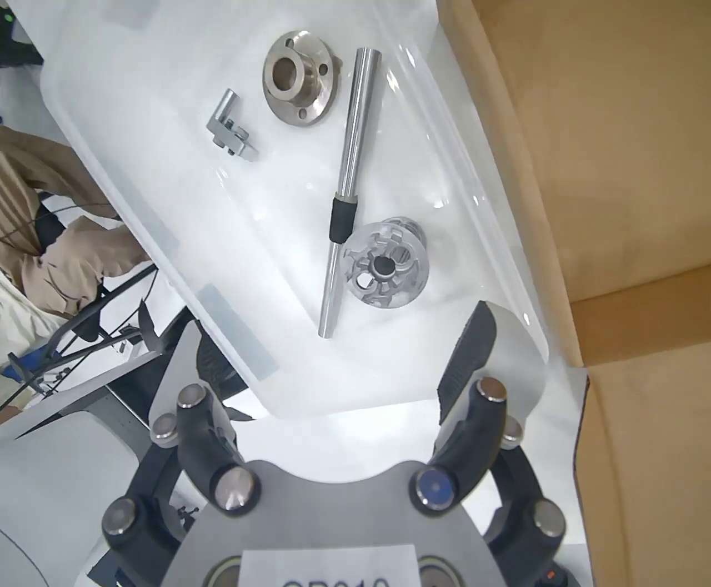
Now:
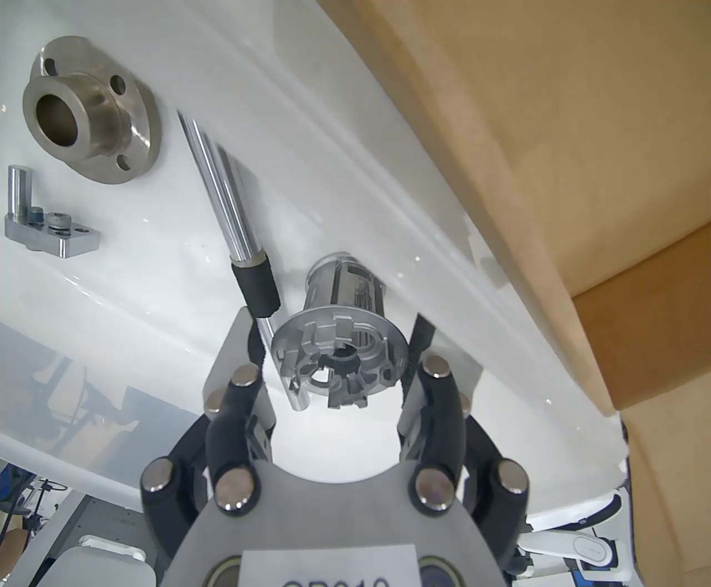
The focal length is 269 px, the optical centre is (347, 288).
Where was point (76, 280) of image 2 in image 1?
[222, 180]
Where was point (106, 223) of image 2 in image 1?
[266, 148]
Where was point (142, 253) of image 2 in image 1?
[277, 175]
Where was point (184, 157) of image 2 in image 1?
[337, 124]
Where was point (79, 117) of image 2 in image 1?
[299, 77]
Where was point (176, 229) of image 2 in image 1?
[307, 166]
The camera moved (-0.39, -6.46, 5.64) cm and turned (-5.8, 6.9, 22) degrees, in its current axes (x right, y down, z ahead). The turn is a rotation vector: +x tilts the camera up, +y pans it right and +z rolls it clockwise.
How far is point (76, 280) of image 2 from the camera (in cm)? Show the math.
In image 1: (222, 180)
Lens distortion: too large to triangulate
Depth by eye ≈ 17.1 cm
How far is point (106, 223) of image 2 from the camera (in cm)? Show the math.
In image 1: (266, 148)
Lens distortion: too large to triangulate
Depth by eye ≈ 14.3 cm
